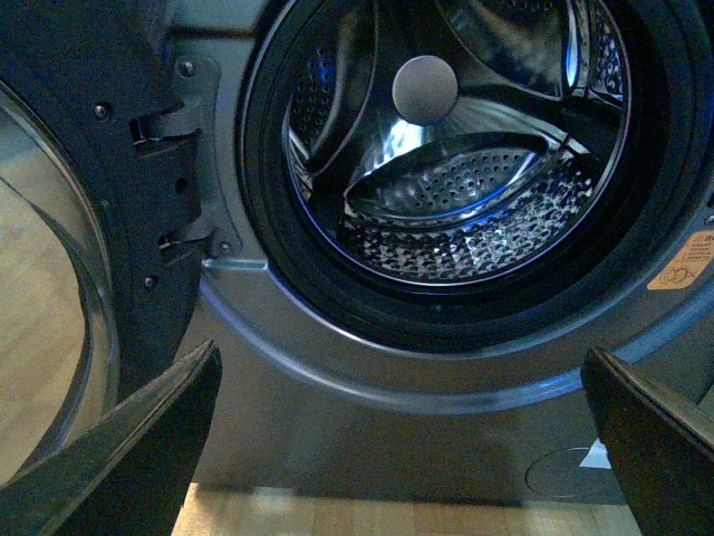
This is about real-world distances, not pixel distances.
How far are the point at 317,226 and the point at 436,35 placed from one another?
41.7 cm

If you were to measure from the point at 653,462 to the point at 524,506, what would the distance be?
24.13 inches

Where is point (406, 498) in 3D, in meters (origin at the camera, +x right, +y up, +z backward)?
(0.068, -0.305, -0.603)

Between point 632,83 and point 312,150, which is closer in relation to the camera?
point 632,83

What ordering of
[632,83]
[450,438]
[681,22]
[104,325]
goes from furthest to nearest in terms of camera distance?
1. [450,438]
2. [632,83]
3. [681,22]
4. [104,325]

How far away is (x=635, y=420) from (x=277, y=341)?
389 mm

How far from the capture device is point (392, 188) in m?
0.793

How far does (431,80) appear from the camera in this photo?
2.289 feet

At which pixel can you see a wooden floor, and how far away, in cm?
[336, 515], 58.7 cm

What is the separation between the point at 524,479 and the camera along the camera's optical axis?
1.817 ft

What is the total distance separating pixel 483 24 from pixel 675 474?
0.734 metres

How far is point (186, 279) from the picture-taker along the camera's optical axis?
1.182ft

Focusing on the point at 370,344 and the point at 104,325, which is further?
the point at 370,344

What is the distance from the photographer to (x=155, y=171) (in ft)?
0.966

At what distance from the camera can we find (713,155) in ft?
1.095

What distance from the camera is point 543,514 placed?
1.926 ft

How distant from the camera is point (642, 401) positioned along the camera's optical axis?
7.9 centimetres

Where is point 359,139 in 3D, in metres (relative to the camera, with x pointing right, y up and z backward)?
(0.006, 0.229, -0.754)
